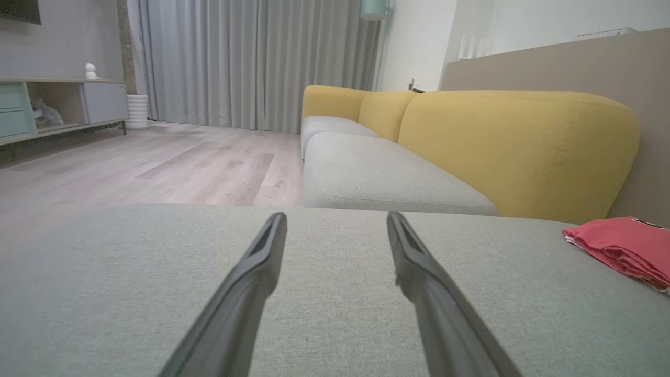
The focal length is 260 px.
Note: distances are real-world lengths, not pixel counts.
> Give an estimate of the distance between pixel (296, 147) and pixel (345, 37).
~5.9 ft
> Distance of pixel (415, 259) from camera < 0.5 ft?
yep
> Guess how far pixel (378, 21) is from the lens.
~10.9 ft
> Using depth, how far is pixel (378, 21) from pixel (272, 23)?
~4.6 ft
